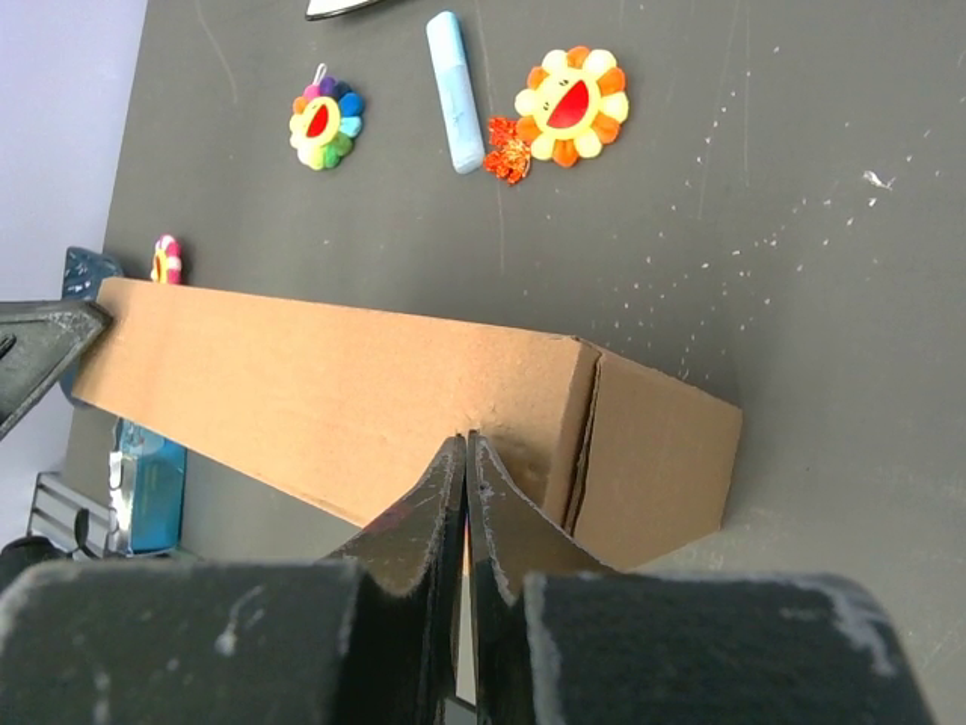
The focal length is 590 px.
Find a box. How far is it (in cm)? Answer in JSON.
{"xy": [329, 401], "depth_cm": 18.1}
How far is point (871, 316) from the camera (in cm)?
26.1
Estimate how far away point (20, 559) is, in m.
0.44
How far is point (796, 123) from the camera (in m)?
0.29
